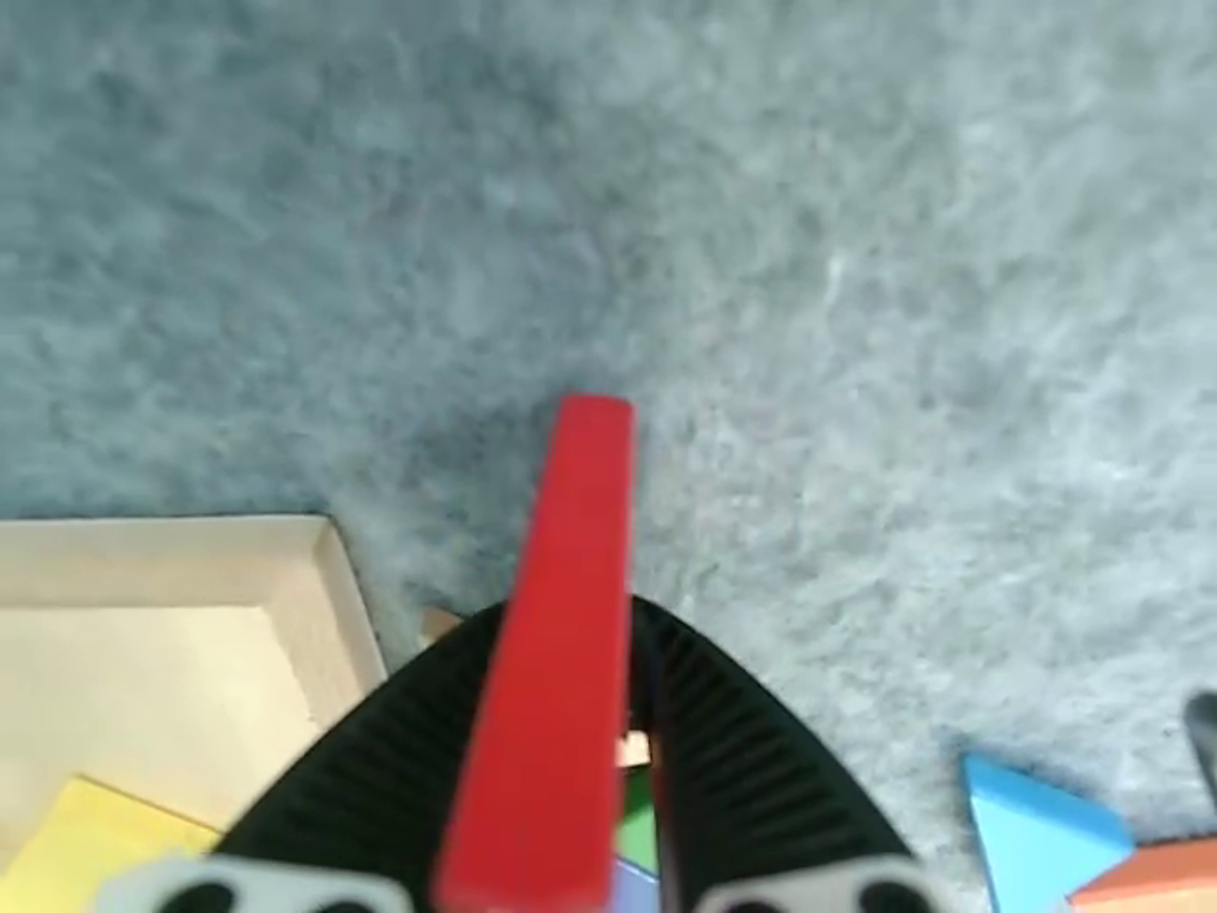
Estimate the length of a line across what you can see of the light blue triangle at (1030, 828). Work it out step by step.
Physical size ~ 2.4 cm
Opposite edges: (979, 841), (1110, 809)
Size in the image = sqrt((1110 - 979)**2 + (841 - 809)**2) = 135 px
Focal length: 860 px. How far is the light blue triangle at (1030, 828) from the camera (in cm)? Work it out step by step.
Depth = focal length * physical size / size in the image = 860 * 2.4 / 135 = 15.3 cm
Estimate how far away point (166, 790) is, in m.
0.162
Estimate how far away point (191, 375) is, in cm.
11.0
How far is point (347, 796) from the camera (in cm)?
8.3
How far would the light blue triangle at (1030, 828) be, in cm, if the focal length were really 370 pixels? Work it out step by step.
Depth = focal length * physical size / size in the image = 370 * 2.4 / 135 = 6.6 cm
